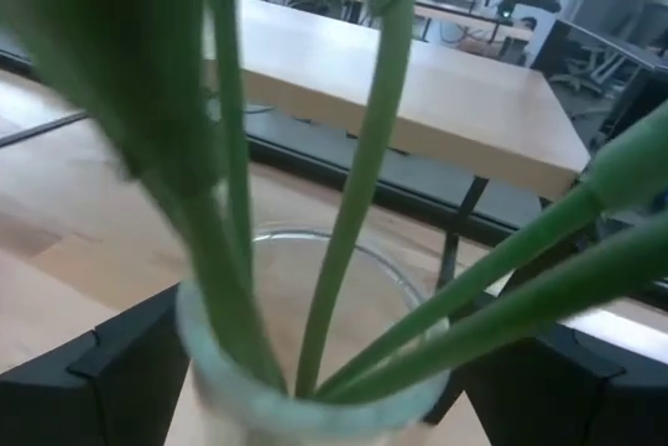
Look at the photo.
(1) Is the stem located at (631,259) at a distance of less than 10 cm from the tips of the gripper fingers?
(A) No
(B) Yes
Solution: B
